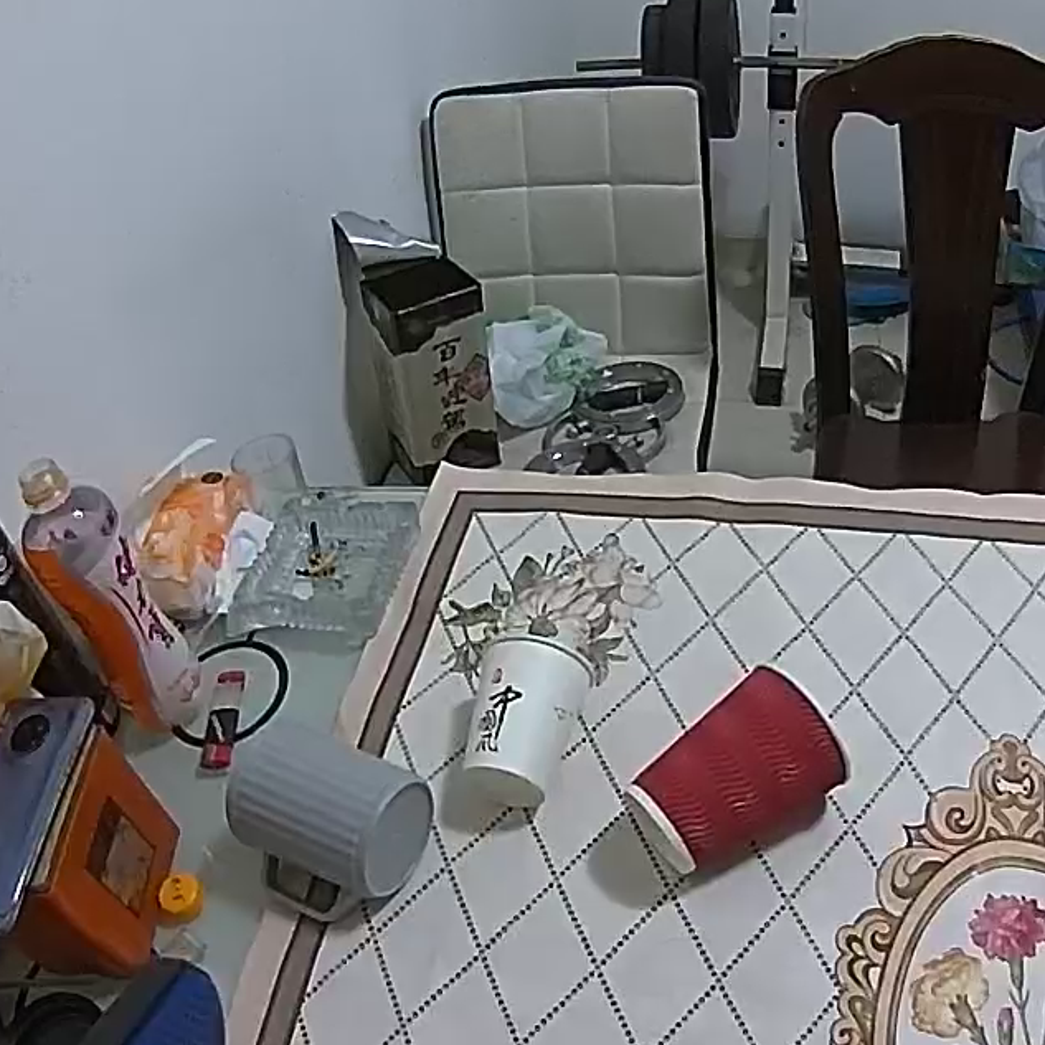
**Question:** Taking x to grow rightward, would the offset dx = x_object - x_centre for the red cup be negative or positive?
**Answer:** Positive

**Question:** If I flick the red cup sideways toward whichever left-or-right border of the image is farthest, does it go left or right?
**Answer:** Left

